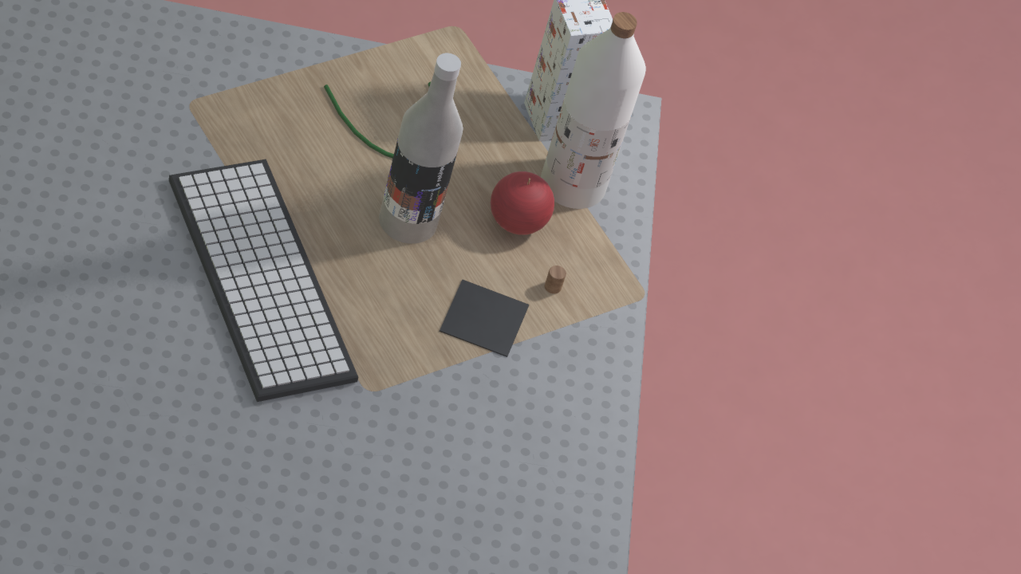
In this picture, how far from the camera is the keyboard at <262, 280>? 3.64 meters.
For this image, determine the depth of the tile at <484, 318>. 3.69 meters.
Which one is more in the foreground, the point at <526, 62> or the point at <207, 257>? The point at <207, 257>.
Where along the depth axis is the cylinder at <555, 279>, counting from the camera? 3.72 meters.
the depth at the point at <86, 311>? 3.58 meters.
